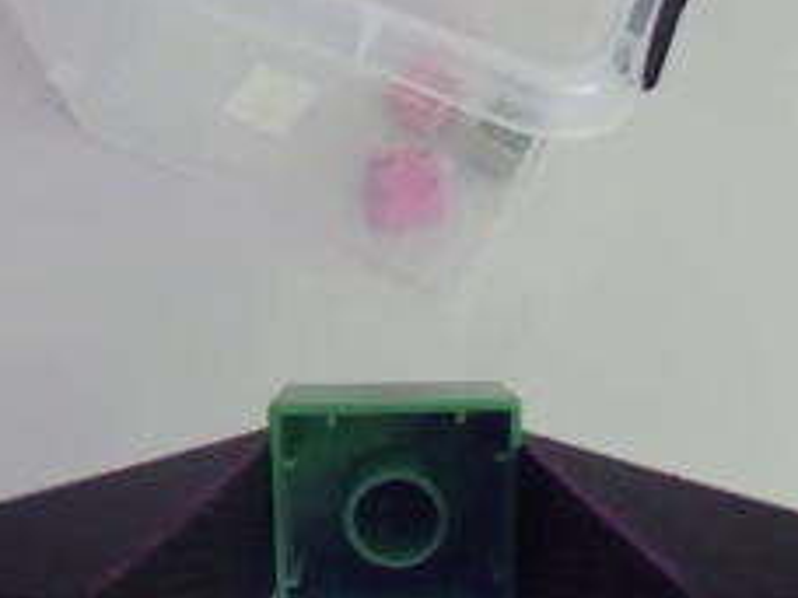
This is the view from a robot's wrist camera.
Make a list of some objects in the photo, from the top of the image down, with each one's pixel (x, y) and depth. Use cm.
pink cube: [411, 99], 26.6 cm
pink cube: [404, 187], 32.0 cm

